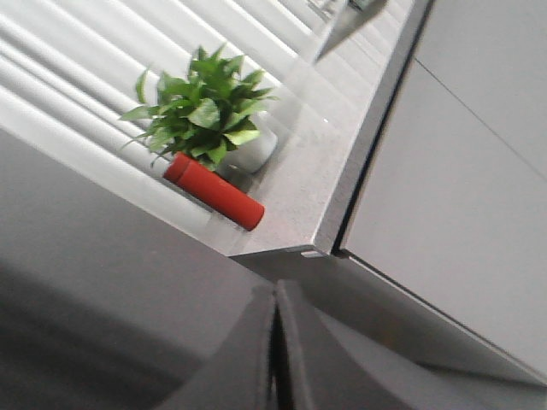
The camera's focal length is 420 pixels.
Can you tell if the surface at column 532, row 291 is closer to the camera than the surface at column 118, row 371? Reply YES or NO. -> NO
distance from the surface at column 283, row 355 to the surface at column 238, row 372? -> 1.8 cm
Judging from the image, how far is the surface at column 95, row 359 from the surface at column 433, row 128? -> 83.8 cm
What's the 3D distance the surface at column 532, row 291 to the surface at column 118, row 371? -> 98.4 cm
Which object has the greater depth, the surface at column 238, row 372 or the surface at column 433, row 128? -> the surface at column 433, row 128
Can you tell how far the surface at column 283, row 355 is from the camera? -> 8.8 cm
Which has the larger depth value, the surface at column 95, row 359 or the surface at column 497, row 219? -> the surface at column 497, row 219
